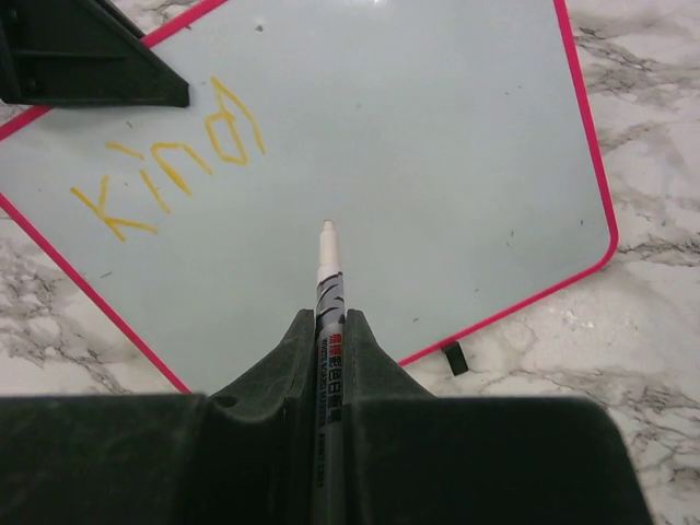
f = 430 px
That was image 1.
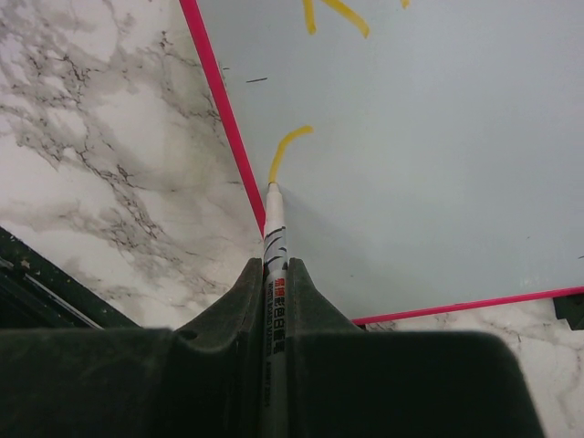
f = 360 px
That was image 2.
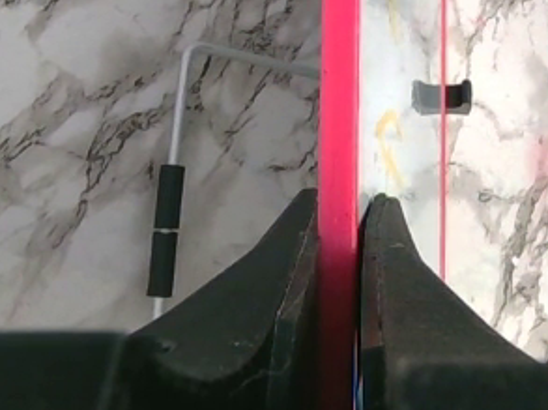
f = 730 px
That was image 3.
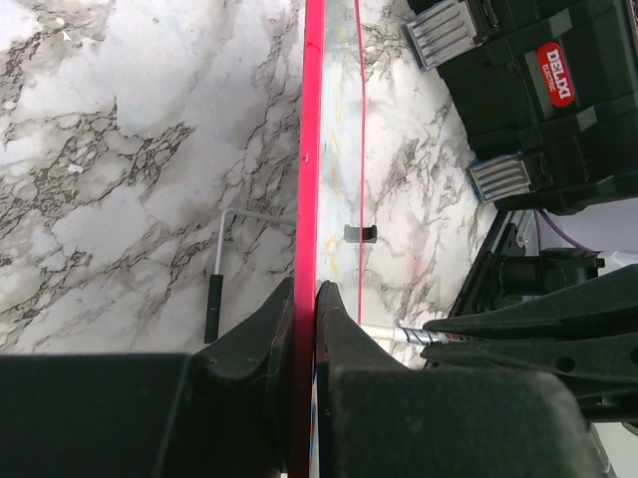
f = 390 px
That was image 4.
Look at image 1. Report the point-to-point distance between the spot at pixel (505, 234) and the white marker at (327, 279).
Close to 0.195 m.
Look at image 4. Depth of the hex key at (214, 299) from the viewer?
0.302 m.
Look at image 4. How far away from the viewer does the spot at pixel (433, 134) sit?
Looks like 0.533 m.
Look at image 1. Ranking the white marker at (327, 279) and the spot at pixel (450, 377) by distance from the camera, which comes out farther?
The spot at pixel (450, 377) is the more distant one.
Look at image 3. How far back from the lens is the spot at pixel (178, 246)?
Roughly 0.322 m.
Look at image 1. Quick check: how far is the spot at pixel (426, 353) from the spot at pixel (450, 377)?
approx 0.035 m
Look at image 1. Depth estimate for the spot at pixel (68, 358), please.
About 0.439 m from the camera.
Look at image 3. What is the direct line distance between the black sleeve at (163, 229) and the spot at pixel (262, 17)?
Roughly 0.108 m in a straight line.
